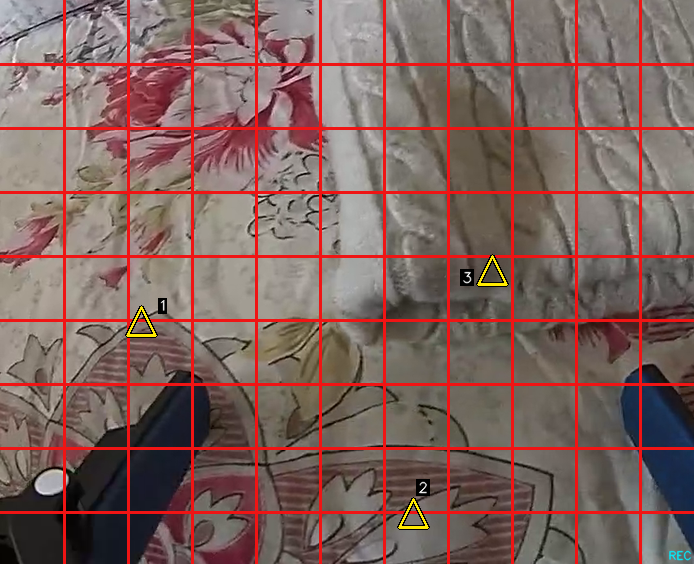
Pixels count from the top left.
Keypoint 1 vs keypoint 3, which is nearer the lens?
keypoint 3
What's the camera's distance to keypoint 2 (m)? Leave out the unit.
0.102
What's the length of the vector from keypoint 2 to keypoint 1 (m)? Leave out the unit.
0.093
